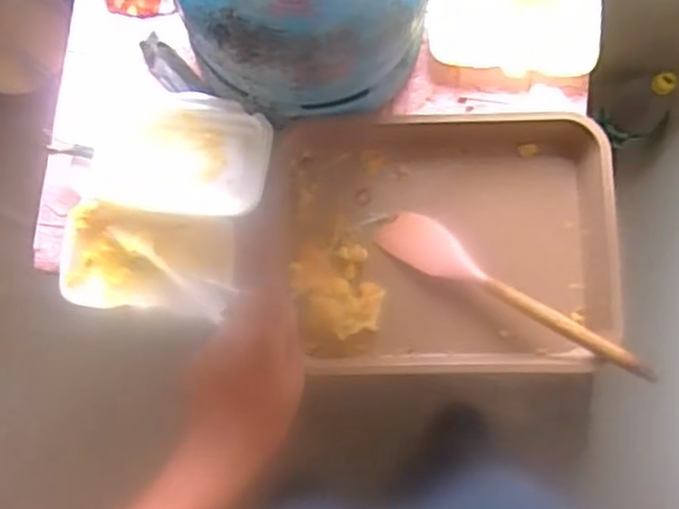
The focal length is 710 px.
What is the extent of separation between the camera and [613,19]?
144.0 cm

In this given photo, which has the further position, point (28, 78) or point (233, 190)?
point (28, 78)

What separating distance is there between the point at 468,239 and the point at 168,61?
0.42 meters

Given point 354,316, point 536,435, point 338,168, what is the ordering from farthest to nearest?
point 536,435 > point 338,168 > point 354,316

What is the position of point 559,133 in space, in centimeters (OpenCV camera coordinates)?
(24.4, -13.3, 82.1)

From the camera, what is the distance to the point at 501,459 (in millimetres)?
1454

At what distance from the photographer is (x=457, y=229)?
2.685ft

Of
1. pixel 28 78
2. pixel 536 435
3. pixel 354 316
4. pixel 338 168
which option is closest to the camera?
pixel 354 316

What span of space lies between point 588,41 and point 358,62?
0.32m

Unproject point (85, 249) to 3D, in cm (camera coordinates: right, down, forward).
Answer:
(-28.8, -0.5, 79.8)

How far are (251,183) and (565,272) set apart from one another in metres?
0.36

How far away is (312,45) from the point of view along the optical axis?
695 mm

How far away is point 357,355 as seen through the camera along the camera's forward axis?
737mm

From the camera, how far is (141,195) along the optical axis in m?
0.80

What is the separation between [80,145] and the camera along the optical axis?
2.675 feet

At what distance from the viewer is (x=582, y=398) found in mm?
1456

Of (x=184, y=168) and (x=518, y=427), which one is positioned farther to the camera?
(x=518, y=427)

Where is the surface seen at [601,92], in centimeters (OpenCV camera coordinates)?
(52.4, -32.3, 149.6)

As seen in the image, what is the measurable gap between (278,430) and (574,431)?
109.6 centimetres

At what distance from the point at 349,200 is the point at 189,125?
19.7cm

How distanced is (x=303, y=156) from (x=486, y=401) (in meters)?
0.83

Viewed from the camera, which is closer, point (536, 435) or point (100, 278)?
point (100, 278)

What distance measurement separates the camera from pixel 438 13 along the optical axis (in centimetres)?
88.7
